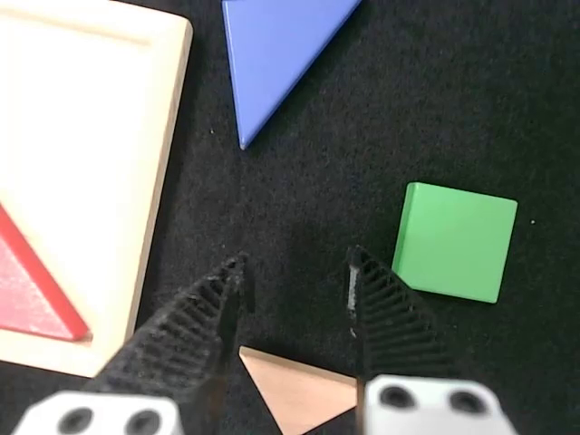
Query: Does the green square measure narrower than 6 cm?
Result: yes
Query: left or right: which way does the blue triangle @ (276,36) go to reach the green square?
Result: right
Query: what move in the camera's directions, left/right, up/down and forward/back, gets the green square @ (454,231) to where the tan triangle @ (303,394) is? In cm, please.
Result: 5.0 left; 5.6 down; 0.4 forward
